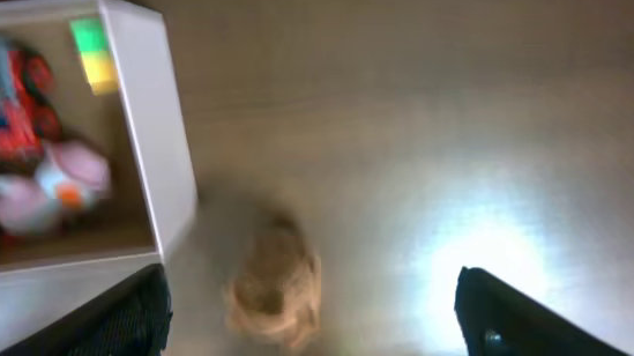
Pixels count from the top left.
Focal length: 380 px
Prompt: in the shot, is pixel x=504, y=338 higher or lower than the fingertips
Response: lower

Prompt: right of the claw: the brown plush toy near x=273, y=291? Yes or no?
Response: no

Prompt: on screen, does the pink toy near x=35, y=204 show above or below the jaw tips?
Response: above

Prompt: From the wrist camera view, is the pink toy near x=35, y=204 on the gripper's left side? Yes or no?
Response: yes

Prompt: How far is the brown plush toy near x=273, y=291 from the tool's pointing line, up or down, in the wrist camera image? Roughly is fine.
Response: 16 cm down

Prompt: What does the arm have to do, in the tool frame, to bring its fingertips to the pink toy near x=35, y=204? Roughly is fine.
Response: 24 cm left, 11 cm down and 20 cm forward

